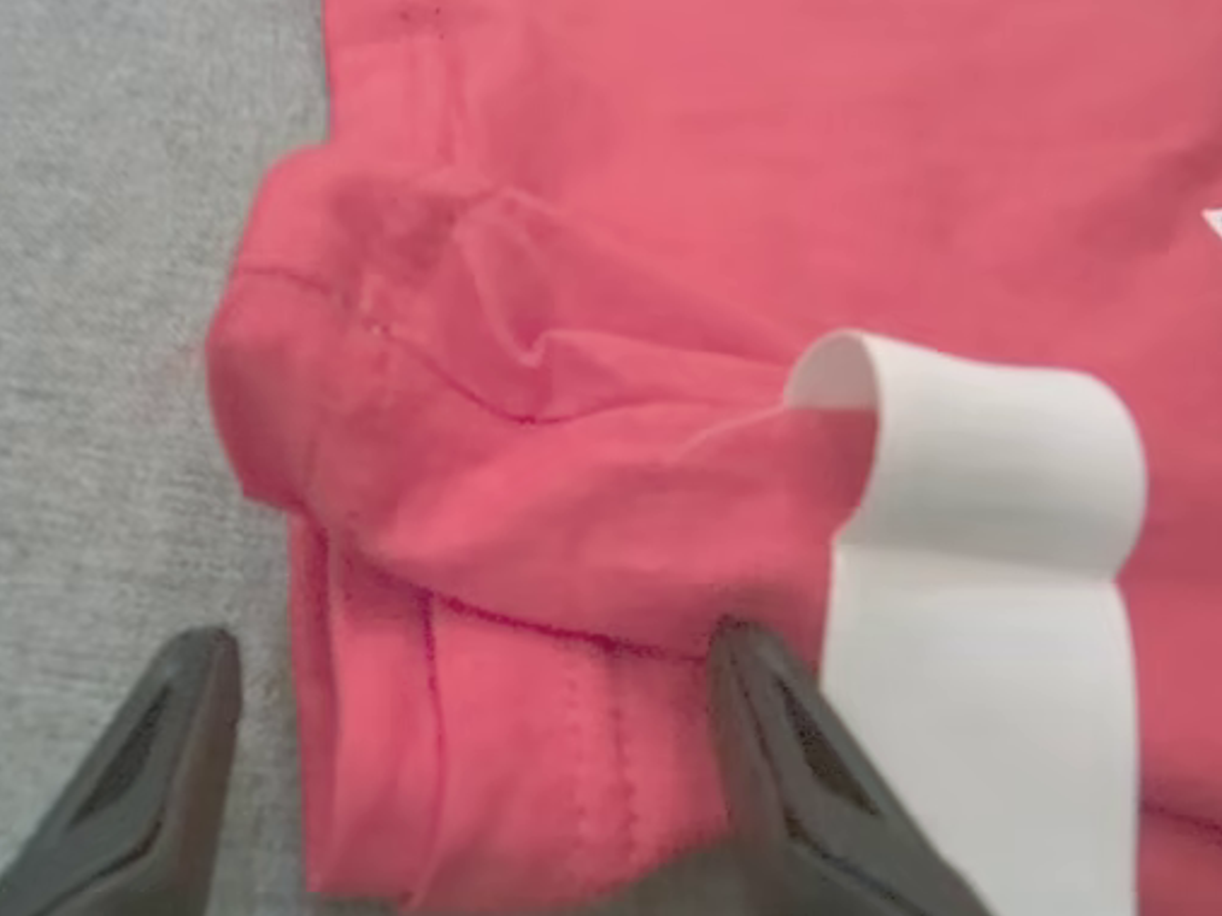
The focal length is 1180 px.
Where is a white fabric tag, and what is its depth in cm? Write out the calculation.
Pixel: (982, 623)
Edges: (822, 660), (1133, 663)
Apparent size = sqrt((1133 - 822)^2 + (663 - 660)^2) = 311 px
Physical size ≈ 2.7 cm
Distance from the camera = focal length * physical size / apparent size = 1180 * 2.7 / 311 = 10.2 cm
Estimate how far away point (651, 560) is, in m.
0.105
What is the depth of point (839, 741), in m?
0.092
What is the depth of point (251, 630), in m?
0.115
